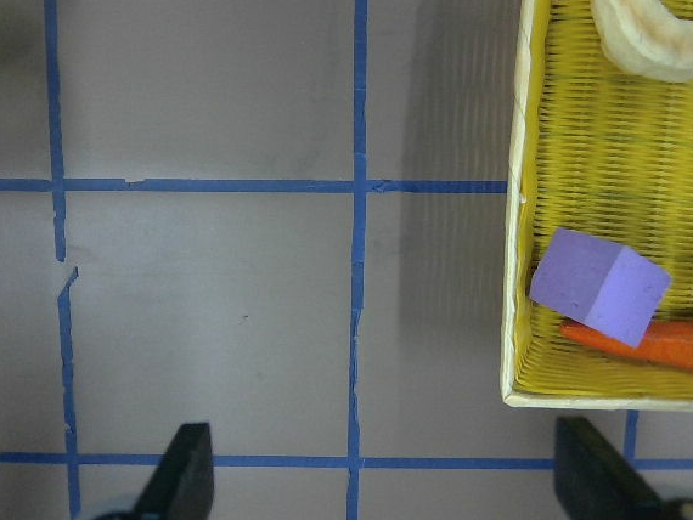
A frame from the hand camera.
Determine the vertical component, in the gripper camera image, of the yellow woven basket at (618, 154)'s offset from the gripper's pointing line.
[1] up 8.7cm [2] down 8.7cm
1
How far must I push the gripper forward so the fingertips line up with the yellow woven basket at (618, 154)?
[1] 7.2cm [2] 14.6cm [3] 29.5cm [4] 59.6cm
3
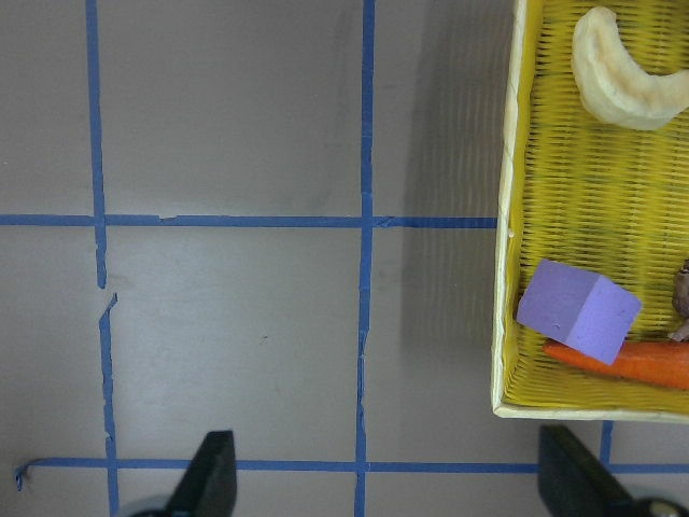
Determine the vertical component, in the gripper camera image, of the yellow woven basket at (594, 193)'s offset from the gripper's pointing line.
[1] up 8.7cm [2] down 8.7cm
1
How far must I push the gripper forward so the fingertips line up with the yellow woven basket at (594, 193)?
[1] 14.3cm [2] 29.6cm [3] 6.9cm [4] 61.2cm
2
